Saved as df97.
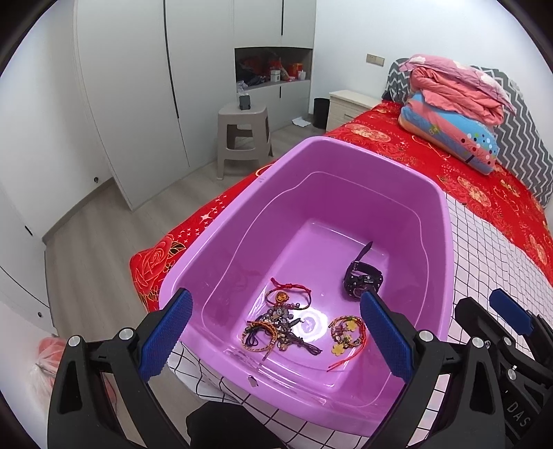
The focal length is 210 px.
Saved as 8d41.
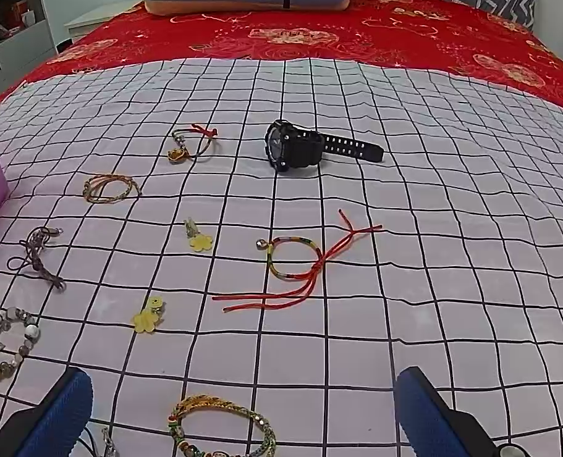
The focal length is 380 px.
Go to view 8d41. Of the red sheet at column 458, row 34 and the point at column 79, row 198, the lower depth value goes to the point at column 79, row 198.
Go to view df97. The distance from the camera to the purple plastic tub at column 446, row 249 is 7.4 inches.
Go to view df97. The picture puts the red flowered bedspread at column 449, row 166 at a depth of 29.0 inches.
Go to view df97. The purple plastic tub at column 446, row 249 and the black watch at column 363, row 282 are 6.2 inches apart.
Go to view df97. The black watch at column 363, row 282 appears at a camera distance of 12.7 inches.
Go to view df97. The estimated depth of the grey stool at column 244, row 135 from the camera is 53.9 inches.
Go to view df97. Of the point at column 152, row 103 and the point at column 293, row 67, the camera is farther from the point at column 293, row 67.
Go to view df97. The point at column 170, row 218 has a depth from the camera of 46.8 inches.
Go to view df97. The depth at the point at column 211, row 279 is 8.5 inches.
